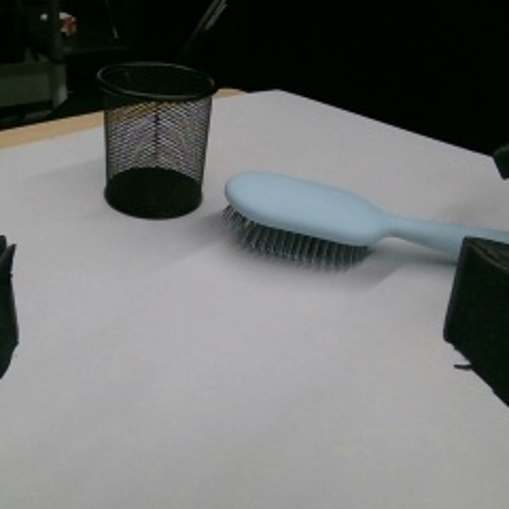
Prompt: How long is the cup in actual size?
Response: 0.125 meters.

Prompt: Width across the cup, please.
Response: 0.076 meters.

Prompt: In three-dimensional space, how far apart are the brush at pixel (x=302, y=213) and the cup at pixel (x=158, y=136)?
Response: 0.114 meters.

